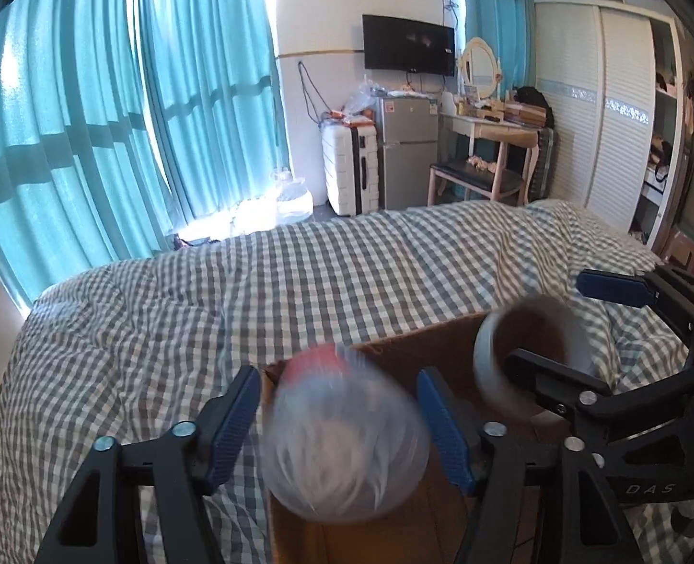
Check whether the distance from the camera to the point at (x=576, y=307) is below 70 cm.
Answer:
yes
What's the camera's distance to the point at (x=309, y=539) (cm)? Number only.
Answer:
13.3
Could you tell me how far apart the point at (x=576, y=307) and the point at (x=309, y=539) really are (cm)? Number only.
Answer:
40.1
